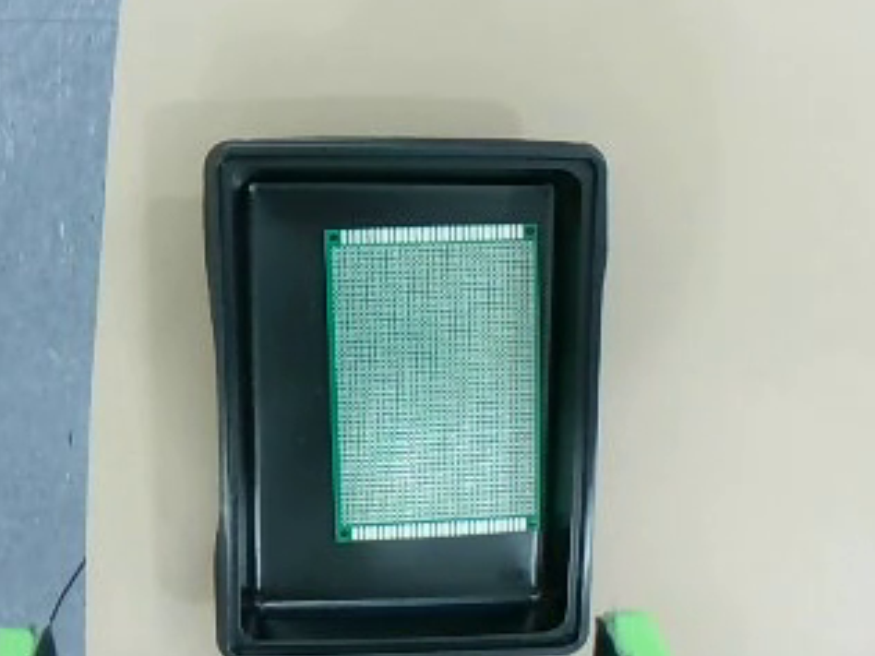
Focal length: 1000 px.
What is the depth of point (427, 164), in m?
0.335
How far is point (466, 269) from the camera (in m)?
0.364
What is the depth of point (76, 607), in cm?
127.3
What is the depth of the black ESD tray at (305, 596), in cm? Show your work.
Real span: about 13.2 cm
Edges: (220, 402), (596, 402)
Apparent span = 596 - 220 = 376 px
Depth = focal length * real span / apparent span = 1000 * 13.2 / 376 = 35.1 cm
